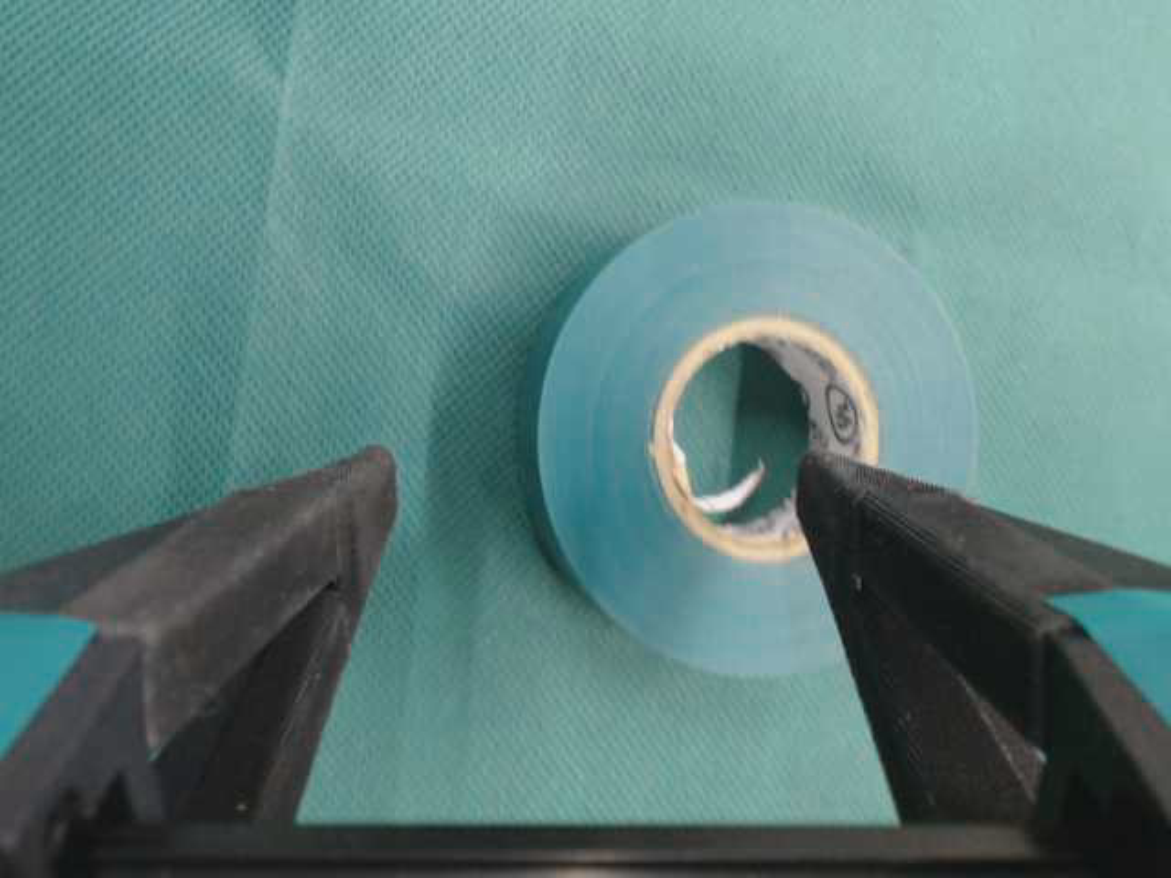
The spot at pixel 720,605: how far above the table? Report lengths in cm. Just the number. 1.8
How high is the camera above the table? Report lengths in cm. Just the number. 17.6
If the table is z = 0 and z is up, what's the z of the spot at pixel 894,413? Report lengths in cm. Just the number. 1.8
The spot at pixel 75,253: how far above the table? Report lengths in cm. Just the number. 0.0
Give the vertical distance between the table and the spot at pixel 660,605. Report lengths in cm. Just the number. 1.7
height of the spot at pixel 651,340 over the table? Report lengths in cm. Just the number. 1.7
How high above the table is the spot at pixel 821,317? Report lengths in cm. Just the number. 1.7
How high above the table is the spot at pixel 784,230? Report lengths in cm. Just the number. 1.7
